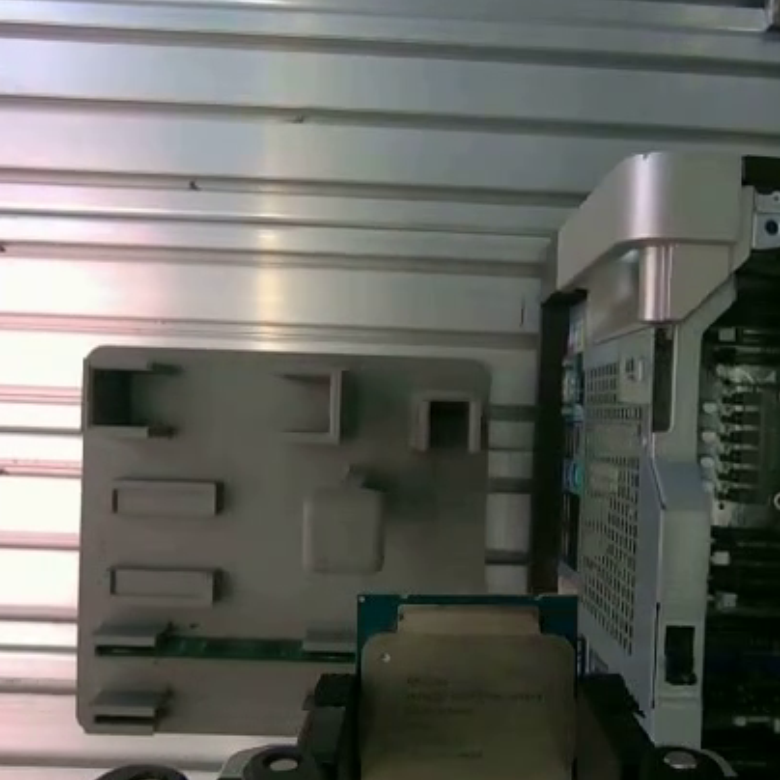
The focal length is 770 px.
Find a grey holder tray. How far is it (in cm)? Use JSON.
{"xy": [251, 574], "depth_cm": 41.2}
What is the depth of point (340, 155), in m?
0.420
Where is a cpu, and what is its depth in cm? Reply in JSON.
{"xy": [470, 723], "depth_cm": 15.1}
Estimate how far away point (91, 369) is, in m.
0.372
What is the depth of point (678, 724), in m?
0.254
